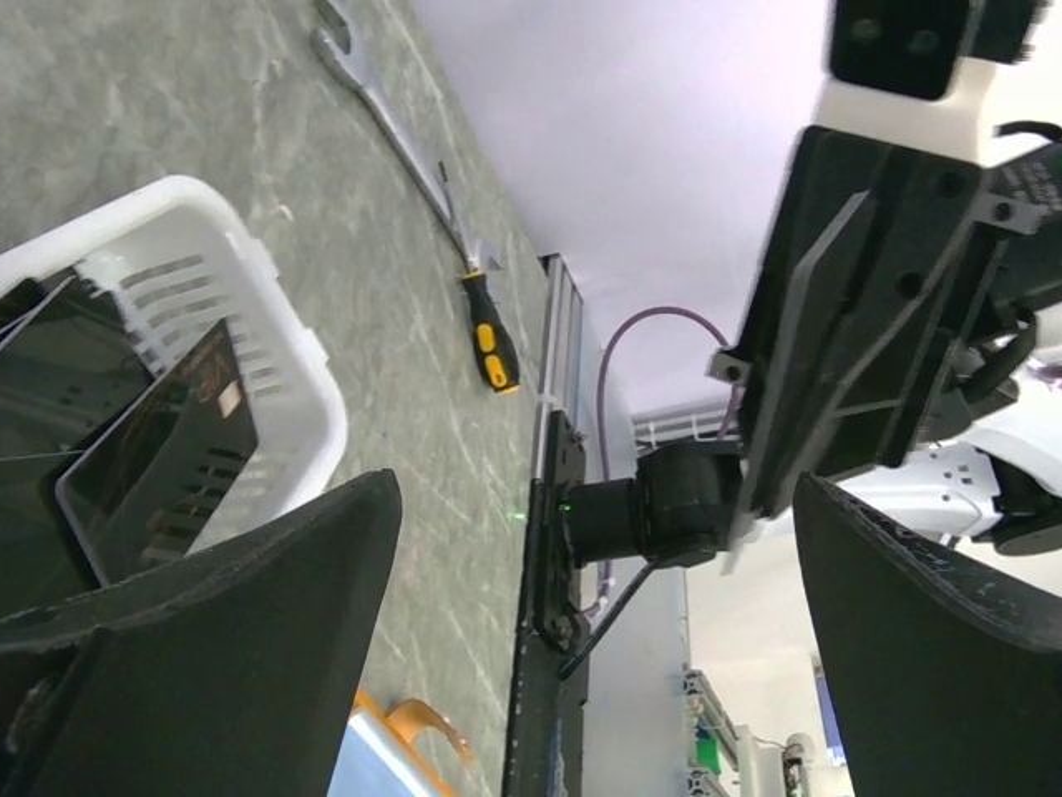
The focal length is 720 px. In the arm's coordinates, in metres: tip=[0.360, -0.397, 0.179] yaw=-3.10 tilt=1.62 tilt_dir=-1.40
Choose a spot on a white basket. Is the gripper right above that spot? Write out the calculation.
White basket: at (161, 248)
Going straight down, the gripper lands at: (27, 612)
Gap right in the picture ~ -0.045 m, after correcting for the viewing angle (in raw pixels, the point is right of the landing spot)
Gap up in the picture ~ 0.100 m
Picture right, in the arm's axes = (cos(yaw), sin(yaw)) = (cos(-3.10), sin(-3.10)) = (-0.999, -0.042)
Picture up, in the arm's axes = (-sin(yaw), cos(yaw)) = (0.042, -0.999)
Move = gap right * picture right + gap up * picture up = -0.045 * (-0.999, -0.042) + 0.100 * (0.042, -0.999) = (0.049, -0.098) m
New position = tip + move = (0.360, -0.397) + (0.049, -0.098) = (0.409, -0.495) m
Distance to move = sqrt(0.049**2 + (-0.098)**2) = 0.110 m
Lined up (within 0.02 m)? 0.110 >= 0.02, so no
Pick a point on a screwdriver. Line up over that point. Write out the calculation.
Screwdriver: at (493, 349)
Going straight down, the gripper lands at: (27, 612)
Gap right in the picture ~ 0.151 m
Gap up in the picture ~ 0.285 m
Picture right, in the arm's axes = (cos(yaw), sin(yaw)) = (cos(-3.10), sin(-3.10)) = (-0.999, -0.042)
Picture up, in the arm's axes = (-sin(yaw), cos(yaw)) = (0.042, -0.999)
Move = gap right * picture right + gap up * picture up = 0.151 * (-0.999, -0.042) + 0.285 * (0.042, -0.999) = (-0.139, -0.291) m
New position = tip + move = (0.360, -0.397) + (-0.139, -0.291) = (0.221, -0.688) m
Distance to move = sqrt((-0.139)**2 + (-0.291)**2) = 0.322 m
Lined up already (within 0.02 m)? 0.322 >= 0.02, so no
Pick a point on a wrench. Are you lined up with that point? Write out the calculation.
Wrench: at (337, 40)
Going straight down, the gripper lands at: (27, 612)
Gap right in the picture ~ -0.047 m, after correcting for the viewing angle (in raw pixels, the point is right of the landing spot)
Gap up in the picture ~ 0.325 m
Picture right, in the arm's axes = (cos(yaw), sin(yaw)) = (cos(-3.10), sin(-3.10)) = (-0.999, -0.042)
Picture up, in the arm's axes = (-sin(yaw), cos(yaw)) = (0.042, -0.999)
Move = gap right * picture right + gap up * picture up = -0.047 * (-0.999, -0.042) + 0.325 * (0.042, -0.999) = (0.061, -0.323) m
New position = tip + move = (0.360, -0.397) + (0.061, -0.323) = (0.421, -0.720) m
Distance to move = sqrt(0.061**2 + (-0.323)**2) = 0.329 m
Lined up (within 0.02 m)? 0.329 >= 0.02, so no
